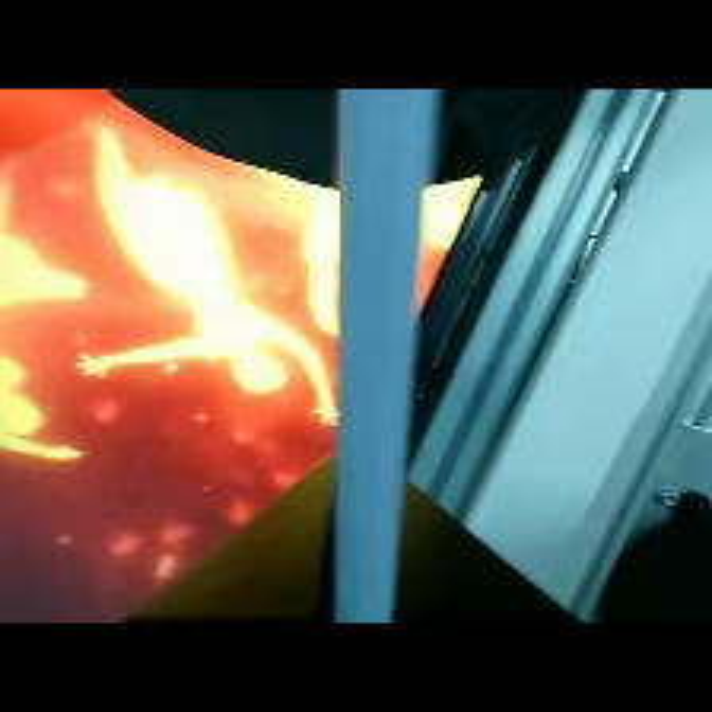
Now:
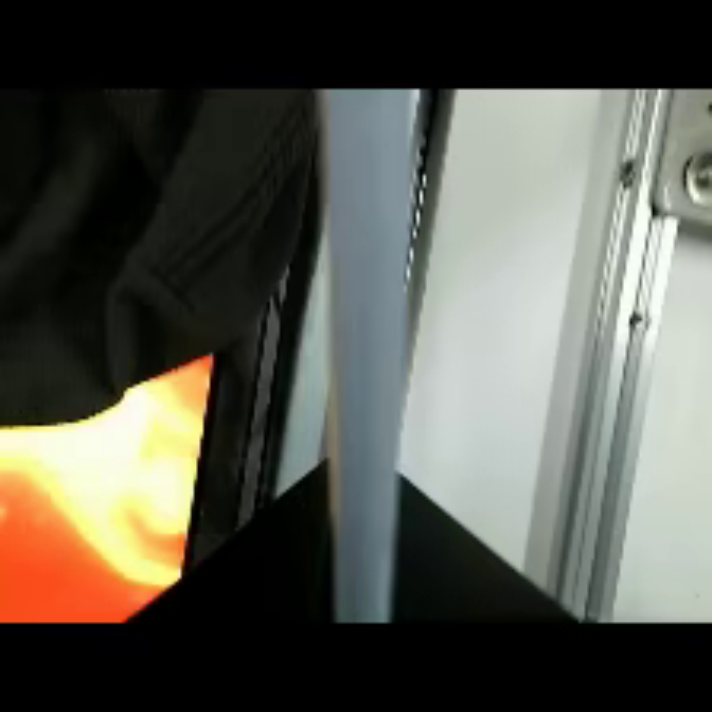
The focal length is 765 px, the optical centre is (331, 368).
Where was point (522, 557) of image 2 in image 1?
[668, 387]
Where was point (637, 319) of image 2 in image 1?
out of view
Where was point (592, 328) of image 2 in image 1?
out of view
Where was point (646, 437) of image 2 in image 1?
out of view
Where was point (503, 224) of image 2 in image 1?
out of view
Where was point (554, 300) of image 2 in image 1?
out of view
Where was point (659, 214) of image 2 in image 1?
out of view
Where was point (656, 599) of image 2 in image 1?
out of view
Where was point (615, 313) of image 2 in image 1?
out of view
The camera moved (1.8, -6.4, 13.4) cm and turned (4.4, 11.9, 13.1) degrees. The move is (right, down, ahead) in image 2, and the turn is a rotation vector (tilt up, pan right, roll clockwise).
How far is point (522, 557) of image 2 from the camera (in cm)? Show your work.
Match in image 1: (668, 387)
Lens distortion: small
Corrected for the turn = (668, 387) rotated by (-4.4, -11.9, -13.1) degrees = (496, 388)
Shift in y = 388 - 557 = -169 px
Pixels from centre = 388 - 368 = 20 px
Depth = (focal length * move down - pixels from centre * move ahead) / shift = (765 * (-6.4) - 20 * 13.4) / (-169) = (-4896 - 268) / (-169) = -5164 / (-169) = 30.6 cm
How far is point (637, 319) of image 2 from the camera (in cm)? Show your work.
Match in image 1: out of view, so can't triangulate
Depth ≈ 29.2 cm
